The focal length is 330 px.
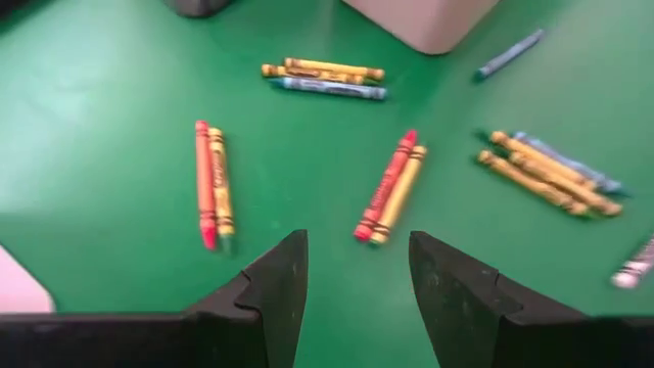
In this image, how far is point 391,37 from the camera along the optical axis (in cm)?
28.1

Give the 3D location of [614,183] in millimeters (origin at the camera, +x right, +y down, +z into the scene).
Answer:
(202, -3, 233)

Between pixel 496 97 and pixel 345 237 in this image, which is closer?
pixel 345 237

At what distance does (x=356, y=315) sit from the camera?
0.652 ft

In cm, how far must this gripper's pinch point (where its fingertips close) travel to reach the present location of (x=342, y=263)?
10.4

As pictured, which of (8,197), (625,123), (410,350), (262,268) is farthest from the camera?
(625,123)

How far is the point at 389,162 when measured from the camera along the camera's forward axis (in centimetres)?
23.8

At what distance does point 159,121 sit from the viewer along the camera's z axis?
240 millimetres

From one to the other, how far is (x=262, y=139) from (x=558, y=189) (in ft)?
0.70

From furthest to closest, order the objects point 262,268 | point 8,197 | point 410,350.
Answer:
1. point 8,197
2. point 410,350
3. point 262,268

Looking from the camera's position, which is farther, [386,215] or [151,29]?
[151,29]

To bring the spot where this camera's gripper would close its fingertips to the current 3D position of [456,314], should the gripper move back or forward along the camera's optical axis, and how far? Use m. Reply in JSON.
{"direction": "back", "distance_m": 0.035}

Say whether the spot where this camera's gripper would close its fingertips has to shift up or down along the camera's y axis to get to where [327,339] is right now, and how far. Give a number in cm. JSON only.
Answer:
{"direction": "down", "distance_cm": 7.0}

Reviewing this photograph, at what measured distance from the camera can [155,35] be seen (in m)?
0.27

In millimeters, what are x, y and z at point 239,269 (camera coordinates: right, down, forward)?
(-56, 51, 205)

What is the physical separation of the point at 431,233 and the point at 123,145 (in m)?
0.22

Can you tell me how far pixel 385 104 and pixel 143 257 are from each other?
0.20 m

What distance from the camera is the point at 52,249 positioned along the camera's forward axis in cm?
20.3

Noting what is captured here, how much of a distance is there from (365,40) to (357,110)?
0.07 meters

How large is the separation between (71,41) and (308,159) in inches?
8.55

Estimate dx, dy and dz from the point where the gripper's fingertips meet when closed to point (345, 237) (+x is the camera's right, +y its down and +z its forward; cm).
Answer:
(0.0, 1.4, 10.6)

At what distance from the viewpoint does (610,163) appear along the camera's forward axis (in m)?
0.25

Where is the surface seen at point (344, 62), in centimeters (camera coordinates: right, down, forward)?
(1.2, -10.1, 26.8)

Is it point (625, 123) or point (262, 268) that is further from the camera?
point (625, 123)

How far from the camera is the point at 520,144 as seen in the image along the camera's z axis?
0.787 ft

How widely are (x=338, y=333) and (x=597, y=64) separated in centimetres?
30.6

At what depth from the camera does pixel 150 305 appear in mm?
195
